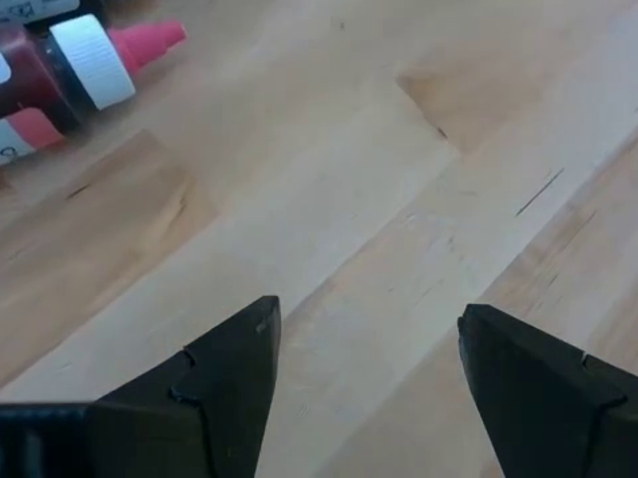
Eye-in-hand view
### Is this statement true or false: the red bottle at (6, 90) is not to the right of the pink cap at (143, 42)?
true

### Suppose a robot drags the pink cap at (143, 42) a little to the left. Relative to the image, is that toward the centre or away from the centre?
away from the centre

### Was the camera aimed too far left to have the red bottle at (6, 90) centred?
no

